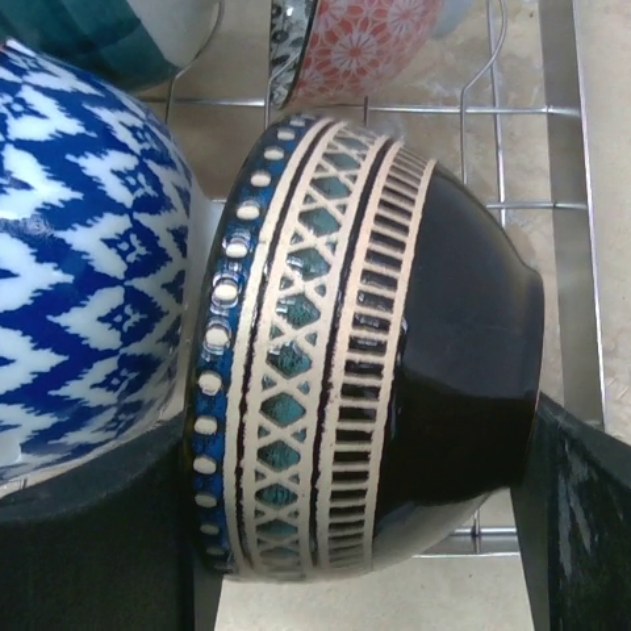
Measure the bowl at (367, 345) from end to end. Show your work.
True size ≈ 8.5 cm
Edges: (337, 577), (395, 141)
Size in pixels = √((395 - 337)² + (577 - 141)²) = 440 px
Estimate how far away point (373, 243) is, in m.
0.095
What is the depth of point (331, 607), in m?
0.233
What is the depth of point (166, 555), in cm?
8.7
